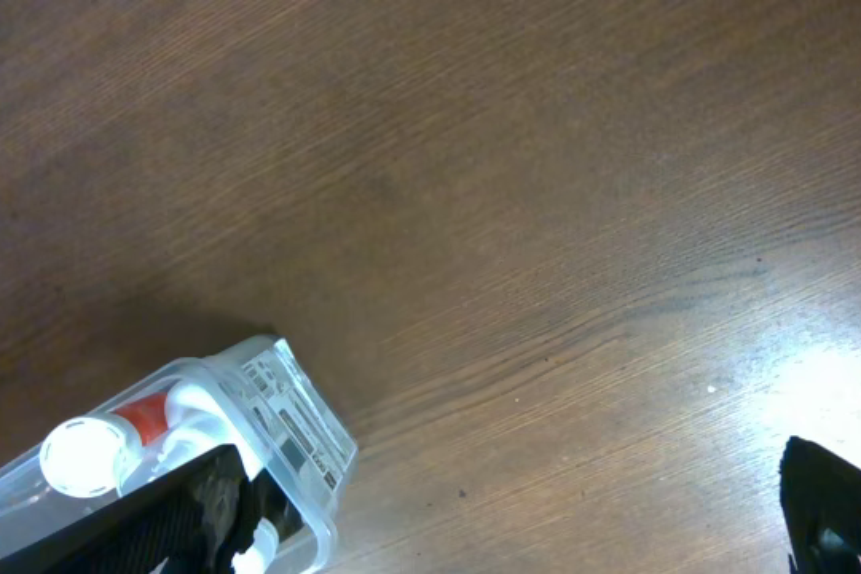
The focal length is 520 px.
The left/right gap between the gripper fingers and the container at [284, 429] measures 11.5 centimeters left.
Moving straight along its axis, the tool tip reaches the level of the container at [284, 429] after 14.9 centimeters.
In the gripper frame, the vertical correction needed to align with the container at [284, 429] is 11.6 centimeters down.
